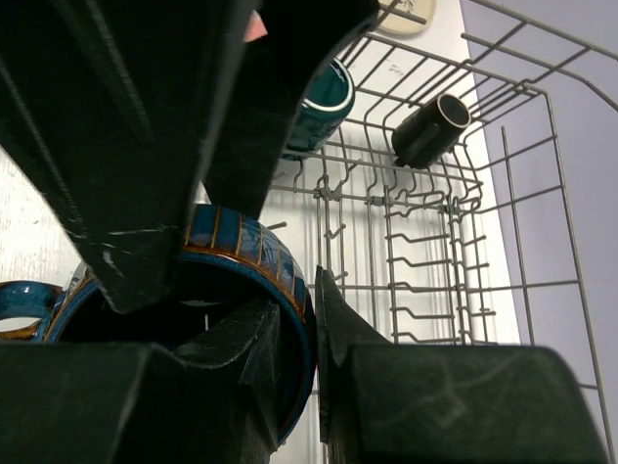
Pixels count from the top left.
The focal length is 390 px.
Input: Report the point-to-point distance between the black mug at x=430, y=128 and the dark teal mug at x=322, y=95. Tell me briefly.
Output: Roughly 6.0 inches.
Input: What distance separates the dark teal mug at x=322, y=95 from the camera? Answer in a sentence.
Output: The depth is 14.3 inches.
Input: Is pixel x=43, y=126 nearer the camera than the black mug at x=430, y=128, or is it the reverse? Answer in a sentence.
Output: Pretty sure it's pixel x=43, y=126.
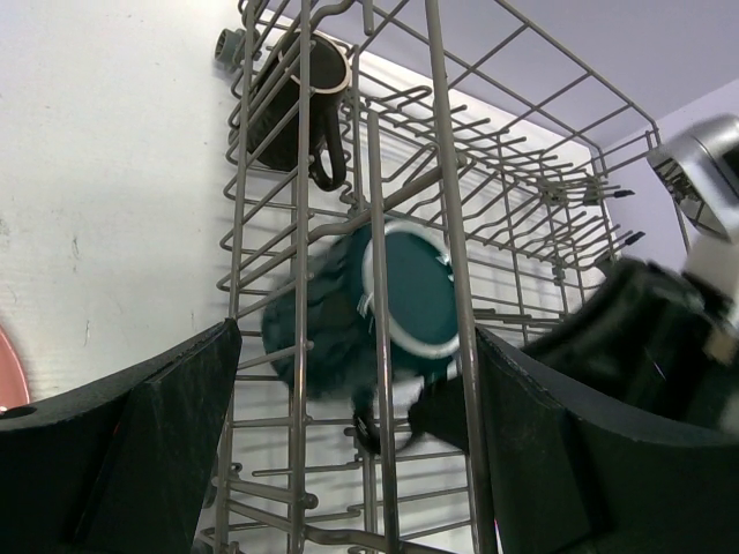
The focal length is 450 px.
Input: Report the point-to-point distance between pixel x=669, y=329 and the teal mug at x=404, y=300. Tell me briefly.
Output: Roughly 4.0 inches.
Input: What distance separates the teal mug at x=404, y=300 from the camera? Answer in a sentence.
Output: The depth is 8.2 inches.
Input: Is pixel x=597, y=54 nearer the camera than pixel x=268, y=289, or is it the reverse? Answer in a sentence.
Output: Pretty sure it's pixel x=268, y=289.
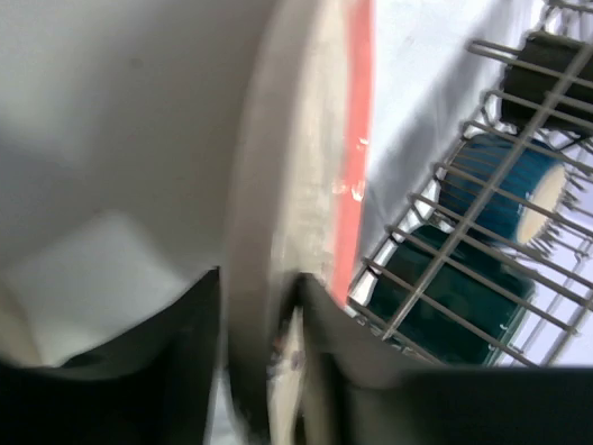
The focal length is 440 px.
Input: Report the point-to-point distance between pixel x=255, y=400 and the plate at x=280, y=180. Tell me briefly.
Output: Roughly 2.2 inches.
Input: What distance separates the plate at x=280, y=180 from the camera? Answer in a sentence.
Output: The depth is 4.1 inches.
Input: Is pixel x=102, y=416 nearer the camera than pixel x=158, y=151, or is it the reverse? Answer in a sentence.
Output: Pretty sure it's pixel x=102, y=416.
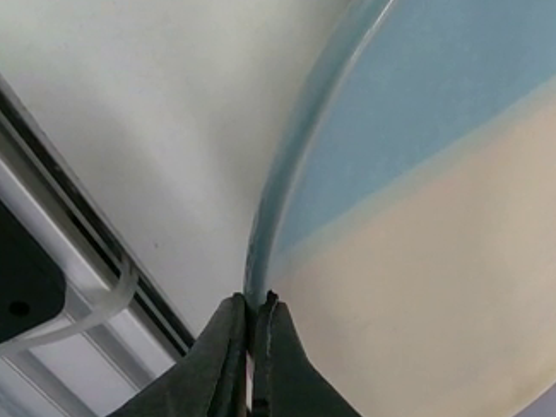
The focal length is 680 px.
Input: Report the point-to-point distance between pixel x=53, y=330 and the blue-and-cream plate at x=541, y=149. Tell me briefly.
Output: Roughly 6.7 inches.
Input: What distance separates the blue-and-cream plate at x=541, y=149 from the camera? Answer in a sentence.
Output: The depth is 7.9 inches.
Input: Is pixel x=455, y=115 nearer the camera than pixel x=14, y=228, or is it the reverse? Answer in a sentence.
Output: Pretty sure it's pixel x=455, y=115.
